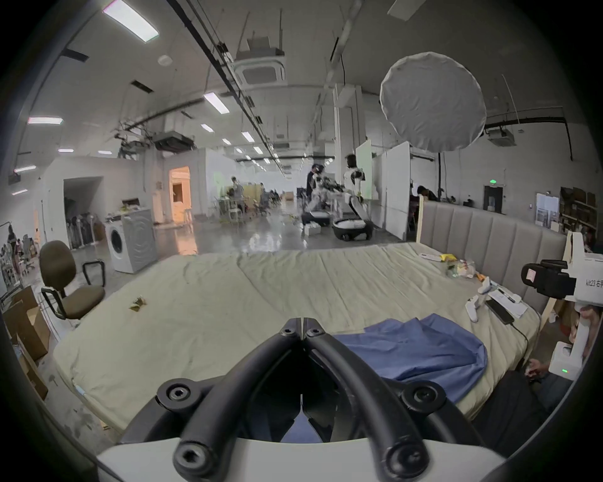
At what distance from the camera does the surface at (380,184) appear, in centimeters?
Looks like 365.0 centimeters.
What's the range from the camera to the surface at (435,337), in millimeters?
The depth is 379 millimeters.
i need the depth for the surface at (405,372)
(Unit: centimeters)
29.7 centimeters or so.
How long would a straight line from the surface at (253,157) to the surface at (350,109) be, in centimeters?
Around 452.8 centimeters.
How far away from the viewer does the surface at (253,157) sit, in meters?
7.243 meters.
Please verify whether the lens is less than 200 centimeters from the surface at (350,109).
No
